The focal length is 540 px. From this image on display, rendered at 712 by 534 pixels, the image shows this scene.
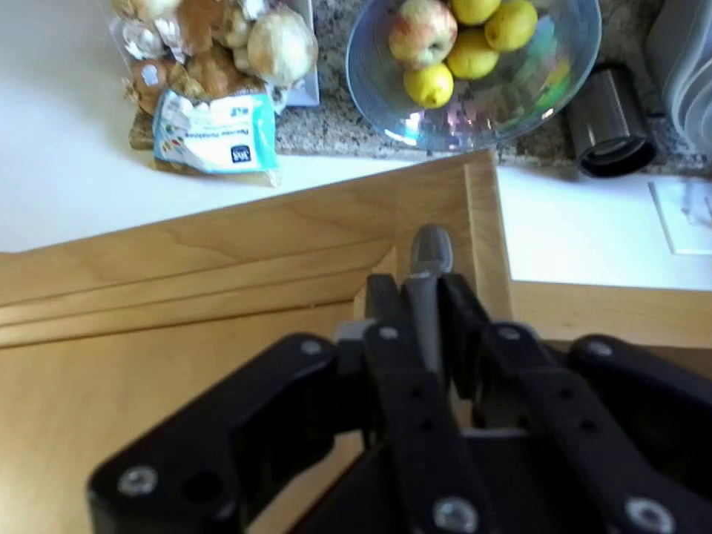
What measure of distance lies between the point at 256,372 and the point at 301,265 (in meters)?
0.114

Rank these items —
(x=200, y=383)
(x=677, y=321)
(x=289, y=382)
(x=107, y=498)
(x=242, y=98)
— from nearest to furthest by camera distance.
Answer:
(x=107, y=498), (x=289, y=382), (x=200, y=383), (x=677, y=321), (x=242, y=98)

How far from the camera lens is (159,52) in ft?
2.390

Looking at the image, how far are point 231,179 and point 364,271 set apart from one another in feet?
2.022

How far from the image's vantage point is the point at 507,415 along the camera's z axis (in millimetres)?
115

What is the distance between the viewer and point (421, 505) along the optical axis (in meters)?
0.070

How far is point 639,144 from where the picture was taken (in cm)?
77.6

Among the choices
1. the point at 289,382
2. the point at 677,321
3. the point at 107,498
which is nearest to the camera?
the point at 107,498

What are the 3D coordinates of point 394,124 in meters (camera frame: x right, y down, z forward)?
(0.054, -0.202, 0.774)

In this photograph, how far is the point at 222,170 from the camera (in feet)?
2.485

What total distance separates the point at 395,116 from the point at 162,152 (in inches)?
13.01

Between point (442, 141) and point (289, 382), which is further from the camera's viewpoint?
point (442, 141)

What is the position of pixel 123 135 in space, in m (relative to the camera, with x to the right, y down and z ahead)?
(-0.358, -0.203, 0.816)

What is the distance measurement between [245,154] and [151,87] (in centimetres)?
15.8

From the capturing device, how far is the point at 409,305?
0.160 m

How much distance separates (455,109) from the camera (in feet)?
2.513

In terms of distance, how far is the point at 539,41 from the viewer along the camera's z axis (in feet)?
2.288

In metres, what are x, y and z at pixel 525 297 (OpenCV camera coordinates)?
(0.108, 0.020, 0.358)

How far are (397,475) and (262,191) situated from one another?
2.404 feet

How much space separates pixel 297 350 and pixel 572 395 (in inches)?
2.15

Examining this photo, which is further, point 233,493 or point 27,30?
point 27,30

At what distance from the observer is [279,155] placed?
0.815 metres
